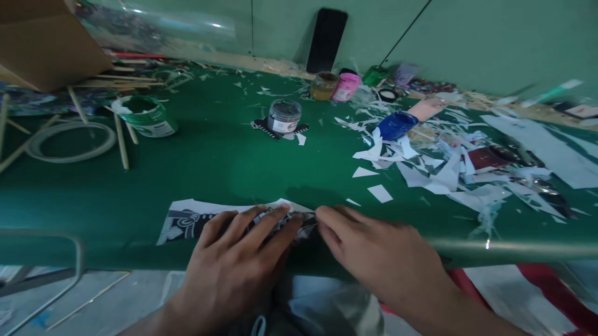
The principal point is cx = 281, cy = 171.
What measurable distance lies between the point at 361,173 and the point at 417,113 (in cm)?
29.5

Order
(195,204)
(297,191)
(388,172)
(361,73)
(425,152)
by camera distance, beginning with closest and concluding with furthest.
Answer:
(195,204), (297,191), (388,172), (425,152), (361,73)

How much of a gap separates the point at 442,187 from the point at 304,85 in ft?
1.333

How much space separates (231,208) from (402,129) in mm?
350

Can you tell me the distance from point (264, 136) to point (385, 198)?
9.32 inches

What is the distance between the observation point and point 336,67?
0.470 meters

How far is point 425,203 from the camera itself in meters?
0.239

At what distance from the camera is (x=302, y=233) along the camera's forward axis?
0.187m

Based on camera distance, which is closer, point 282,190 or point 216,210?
point 216,210

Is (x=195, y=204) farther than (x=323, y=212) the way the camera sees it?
Yes

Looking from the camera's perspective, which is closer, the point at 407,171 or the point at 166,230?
the point at 166,230

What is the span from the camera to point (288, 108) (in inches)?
10.13

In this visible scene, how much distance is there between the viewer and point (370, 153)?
0.276 metres

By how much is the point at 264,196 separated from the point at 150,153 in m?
0.174

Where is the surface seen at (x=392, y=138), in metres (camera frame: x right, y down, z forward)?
(0.231, -0.091, 0.315)

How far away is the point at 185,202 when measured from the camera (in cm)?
18.3

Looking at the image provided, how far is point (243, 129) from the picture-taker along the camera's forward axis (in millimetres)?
268

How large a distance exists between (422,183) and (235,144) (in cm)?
31.7

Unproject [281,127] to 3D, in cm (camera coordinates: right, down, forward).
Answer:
(0.1, -9.7, 25.4)

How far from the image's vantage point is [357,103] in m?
0.374

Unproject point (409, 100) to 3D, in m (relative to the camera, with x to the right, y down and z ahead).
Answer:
(0.362, -0.265, 0.428)

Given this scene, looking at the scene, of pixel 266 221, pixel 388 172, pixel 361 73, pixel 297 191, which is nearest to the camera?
pixel 266 221

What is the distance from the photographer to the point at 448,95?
0.449 m
